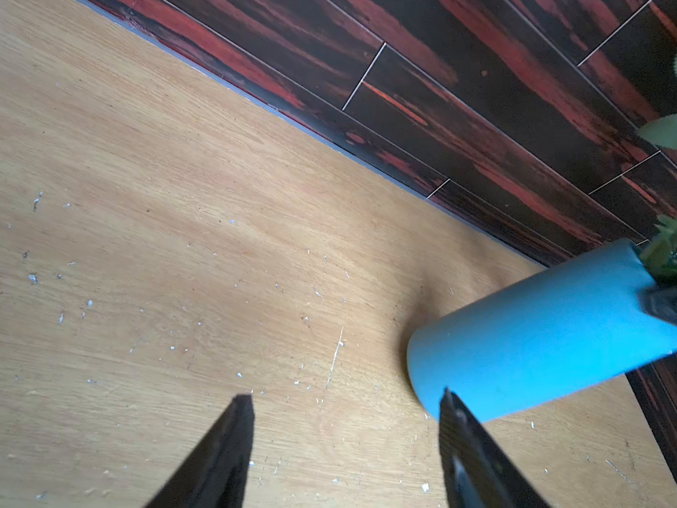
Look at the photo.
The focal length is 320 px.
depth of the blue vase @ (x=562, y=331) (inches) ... 9
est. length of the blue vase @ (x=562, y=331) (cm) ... 19
